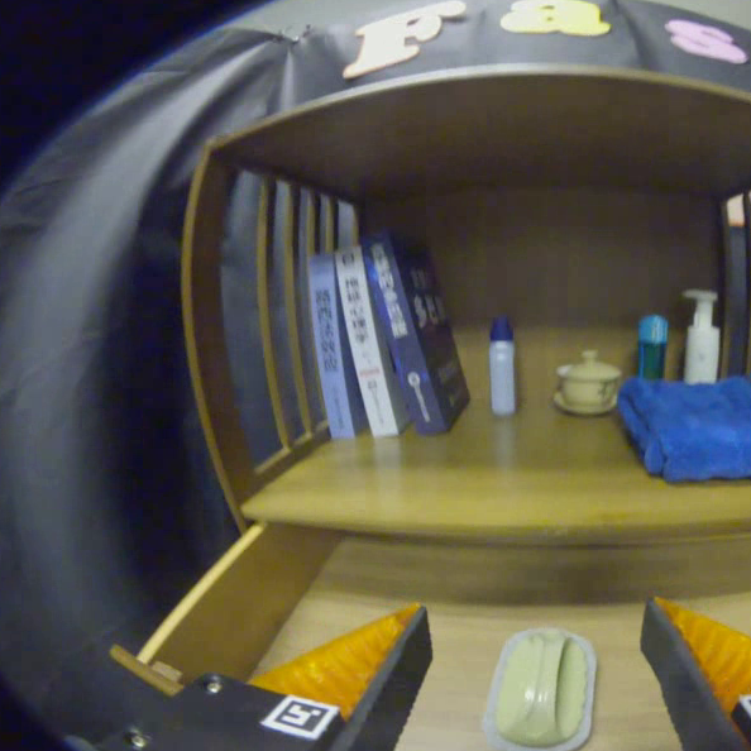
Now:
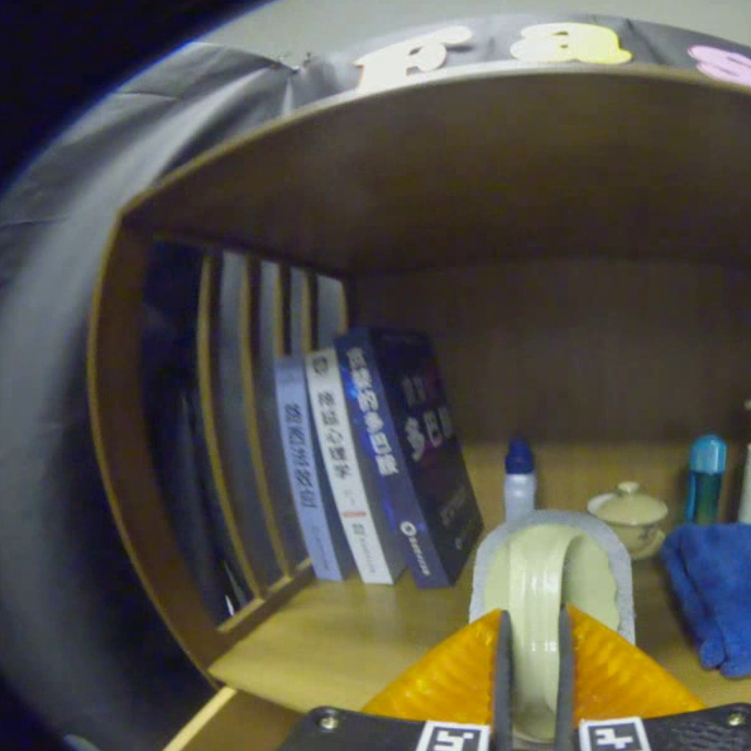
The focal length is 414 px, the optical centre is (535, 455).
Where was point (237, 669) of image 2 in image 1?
[270, 502]
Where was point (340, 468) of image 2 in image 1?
[360, 335]
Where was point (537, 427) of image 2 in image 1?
[516, 314]
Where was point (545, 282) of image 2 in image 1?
[522, 204]
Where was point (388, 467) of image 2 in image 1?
[401, 330]
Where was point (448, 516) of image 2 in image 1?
[444, 377]
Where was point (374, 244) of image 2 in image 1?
[388, 174]
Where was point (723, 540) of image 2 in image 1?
[665, 389]
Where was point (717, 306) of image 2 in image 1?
[664, 224]
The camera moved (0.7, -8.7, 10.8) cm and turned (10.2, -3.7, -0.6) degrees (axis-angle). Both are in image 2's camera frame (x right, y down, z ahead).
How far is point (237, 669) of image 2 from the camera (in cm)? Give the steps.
Match in image 1: (270, 502)
Lens distortion: too large to triangulate
Estimated depth ≈ 20.8 cm
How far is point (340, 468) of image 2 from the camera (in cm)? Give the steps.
Match in image 1: (360, 335)
Lens distortion: too large to triangulate
Estimated depth ≈ 33.2 cm
